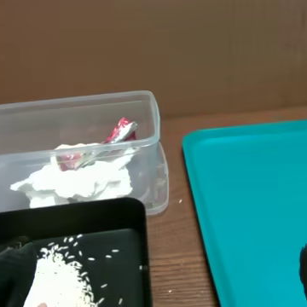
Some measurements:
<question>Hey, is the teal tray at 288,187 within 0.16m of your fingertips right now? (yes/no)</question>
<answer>No.</answer>
